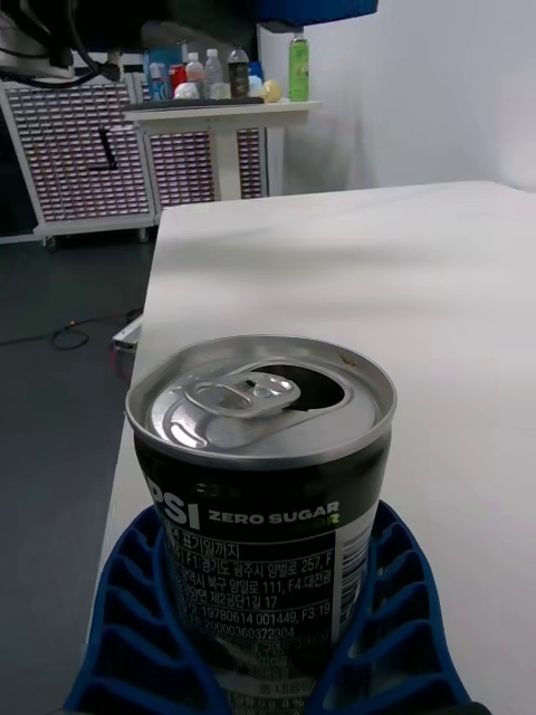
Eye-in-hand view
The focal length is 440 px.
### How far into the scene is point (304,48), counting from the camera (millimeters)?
1361

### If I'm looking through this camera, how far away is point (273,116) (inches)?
55.7

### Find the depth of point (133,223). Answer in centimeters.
311.0

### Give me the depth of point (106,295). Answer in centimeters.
247.5

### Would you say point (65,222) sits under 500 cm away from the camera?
yes

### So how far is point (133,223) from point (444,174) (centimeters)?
257.5

